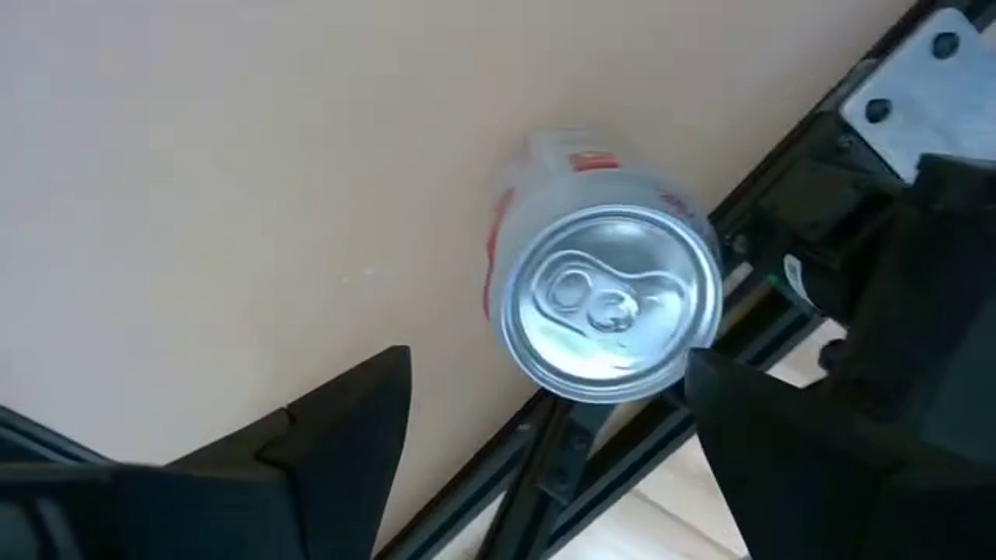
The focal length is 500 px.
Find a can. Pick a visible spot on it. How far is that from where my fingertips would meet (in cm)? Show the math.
Where the fingertips would meet: at (549, 367), depth ≈ 10.9 cm
Can: at (603, 285), depth ≈ 12.0 cm
Forward = object depth - fingertip depth = 12.0 - 10.9 = 1.1 cm
Right of the fingertips ≈ 1.4 cm
Down from the fingertips ≈ -1.8 cm
Total distance = √(forward² + right² + down²) = √(1.1² + 1.4² + (-1.8)²) = 2.5 cm
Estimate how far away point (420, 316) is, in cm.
25.6
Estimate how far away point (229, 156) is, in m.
0.229
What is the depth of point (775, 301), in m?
0.232
